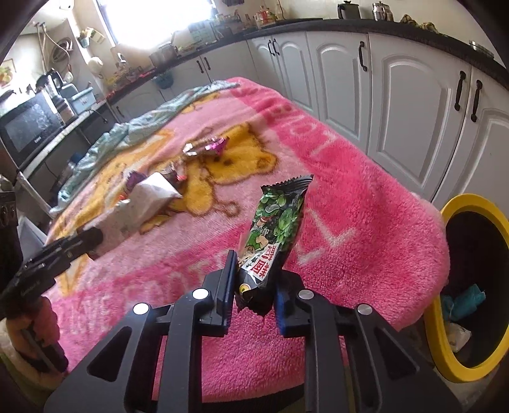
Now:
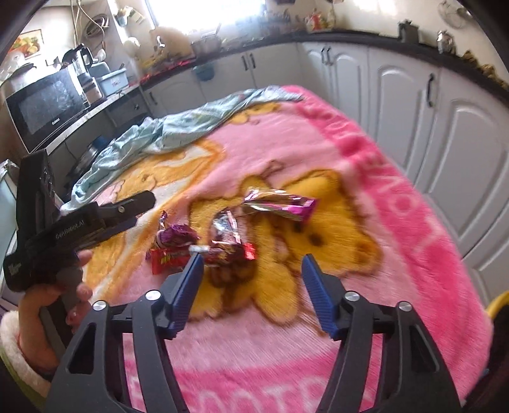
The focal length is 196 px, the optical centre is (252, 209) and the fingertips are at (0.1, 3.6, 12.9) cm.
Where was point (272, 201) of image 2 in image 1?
[198, 147]
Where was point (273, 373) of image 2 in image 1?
[195, 252]
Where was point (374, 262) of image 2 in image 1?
[273, 165]
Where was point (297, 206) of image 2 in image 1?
[213, 145]
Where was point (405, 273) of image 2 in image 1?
[301, 168]
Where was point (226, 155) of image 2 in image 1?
[175, 134]
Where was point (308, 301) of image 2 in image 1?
[220, 197]
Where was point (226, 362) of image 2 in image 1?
[164, 252]
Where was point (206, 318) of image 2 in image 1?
[154, 227]
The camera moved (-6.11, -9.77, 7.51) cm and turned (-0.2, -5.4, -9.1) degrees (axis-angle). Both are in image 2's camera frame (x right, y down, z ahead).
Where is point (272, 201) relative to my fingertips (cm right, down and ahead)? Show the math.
In image 1: (198, 147)
Lens distortion: too large to triangulate
Estimated depth ≈ 21.3 cm
Right of the camera = (x - centre x) × depth / focal length = (272 - 252) × 21.3 / 196 = 2.2 cm
Down from the camera = (y - centre y) × depth / focal length = (201 - 209) × 21.3 / 196 = -0.9 cm
Offset = (right, down, depth) - fingertips = (2.2, -0.9, 21.3) - (0.1, 3.6, 12.9) = (2.1, -4.5, 8.4) cm
Between the fingers? no
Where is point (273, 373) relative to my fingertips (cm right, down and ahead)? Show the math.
In image 1: (195, 252)
Lens distortion: too large to triangulate
Estimated depth ≈ 11.4 cm
Right of the camera ≈ 1.6 cm
Down from the camera ≈ 13.2 cm
Offset = (right, down, depth) - fingertips = (1.6, 13.2, 11.4) - (0.1, 3.6, 12.9) = (1.5, 9.6, -1.5) cm
Between the fingers? no
